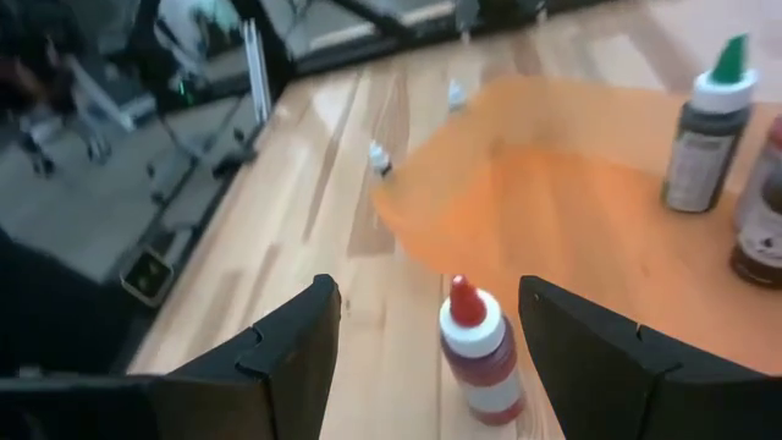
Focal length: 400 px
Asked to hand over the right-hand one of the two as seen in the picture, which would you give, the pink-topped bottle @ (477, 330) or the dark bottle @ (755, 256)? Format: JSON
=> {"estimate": "the dark bottle"}
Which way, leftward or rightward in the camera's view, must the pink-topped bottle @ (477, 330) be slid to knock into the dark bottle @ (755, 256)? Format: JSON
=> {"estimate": "rightward"}
